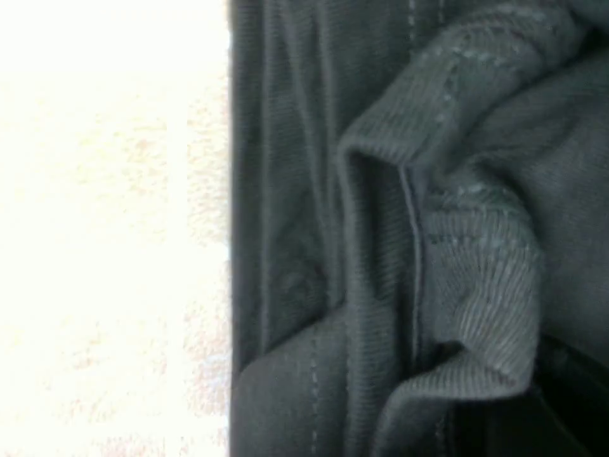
Pixel (576,33) is at a depth of 105 mm.
Between pixel (576,33) and pixel (336,45), the distance is 42 mm.
The camera depth at pixel (283,256) is 115 mm.
The camera depth at pixel (39,221) is 107 mm.
Pixel (222,306) appears at a camera distance of 121 mm.
Pixel (283,256) and pixel (274,391) are 27 mm apart.
The picture puts pixel (274,391) at a depth of 113 mm.
The straight-line distance between pixel (595,373) and pixel (39,221) is 101 mm.
